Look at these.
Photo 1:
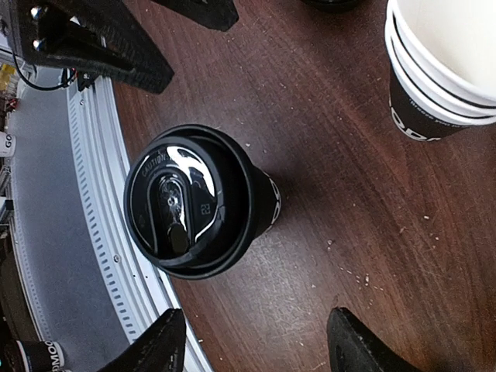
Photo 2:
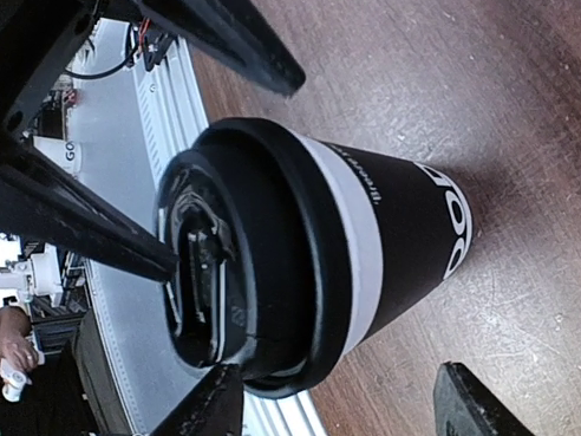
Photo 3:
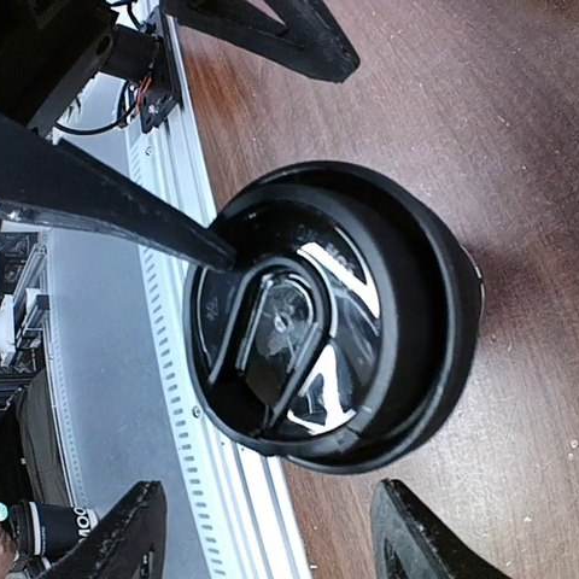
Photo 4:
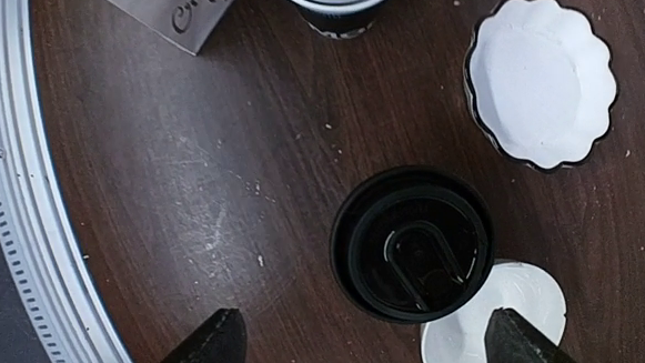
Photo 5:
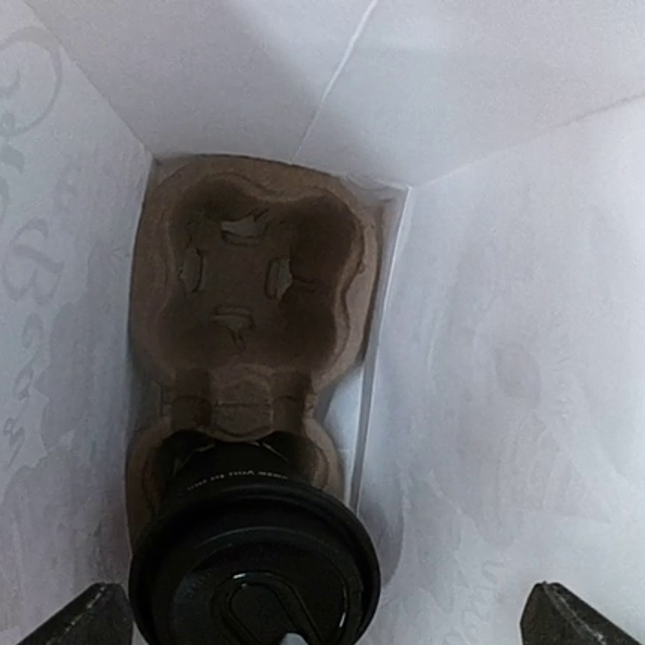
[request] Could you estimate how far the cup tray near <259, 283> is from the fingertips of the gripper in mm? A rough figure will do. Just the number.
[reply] 182
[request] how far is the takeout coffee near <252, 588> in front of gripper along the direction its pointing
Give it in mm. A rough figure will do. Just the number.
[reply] 44
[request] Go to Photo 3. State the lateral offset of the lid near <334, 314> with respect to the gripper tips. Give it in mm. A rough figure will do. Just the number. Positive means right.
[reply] 15
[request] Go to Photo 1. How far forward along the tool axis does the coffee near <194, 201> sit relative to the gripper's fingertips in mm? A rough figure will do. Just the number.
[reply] 52
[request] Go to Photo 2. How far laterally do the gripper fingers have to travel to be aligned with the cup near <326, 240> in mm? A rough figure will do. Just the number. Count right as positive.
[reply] -3
